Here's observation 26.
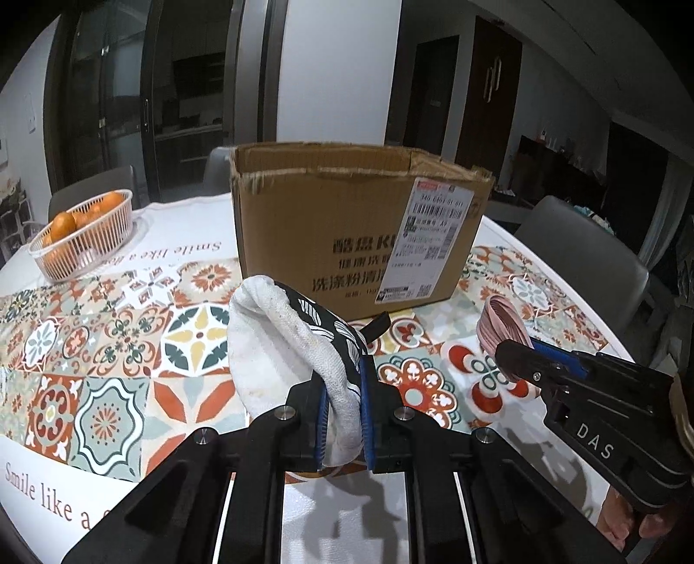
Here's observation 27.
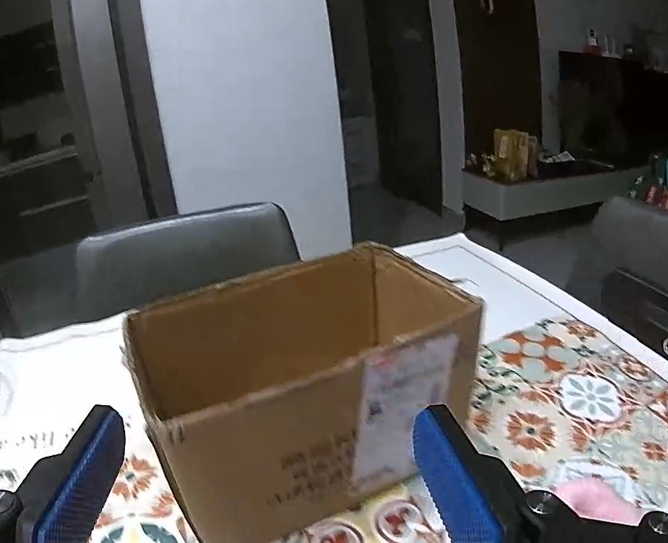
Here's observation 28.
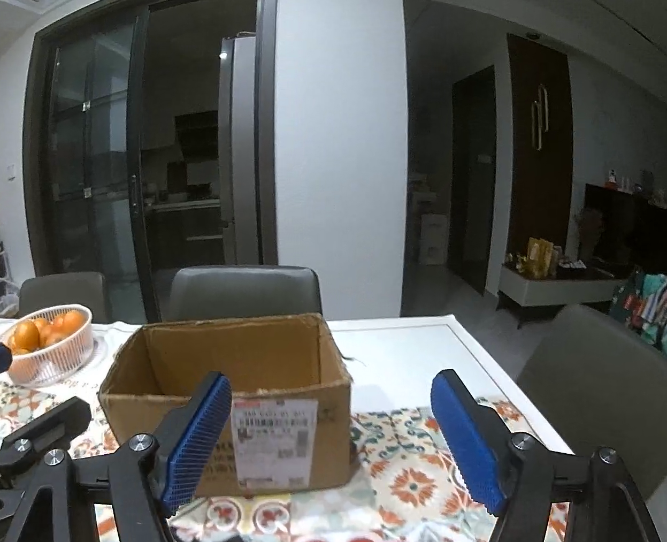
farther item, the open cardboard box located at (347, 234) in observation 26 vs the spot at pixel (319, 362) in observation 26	The open cardboard box located at (347, 234) in observation 26.
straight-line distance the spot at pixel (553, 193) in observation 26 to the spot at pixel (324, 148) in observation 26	354 centimeters.
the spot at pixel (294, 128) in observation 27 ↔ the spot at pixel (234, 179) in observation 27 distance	26 centimeters.
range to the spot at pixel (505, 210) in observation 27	236 centimeters.
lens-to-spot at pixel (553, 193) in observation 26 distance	237 centimeters.
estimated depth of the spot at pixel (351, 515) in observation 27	32 centimeters.
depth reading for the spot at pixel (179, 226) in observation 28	325 centimeters.
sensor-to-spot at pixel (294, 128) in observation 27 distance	145 centimeters.
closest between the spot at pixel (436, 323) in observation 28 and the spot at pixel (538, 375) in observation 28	The spot at pixel (538, 375) in observation 28.
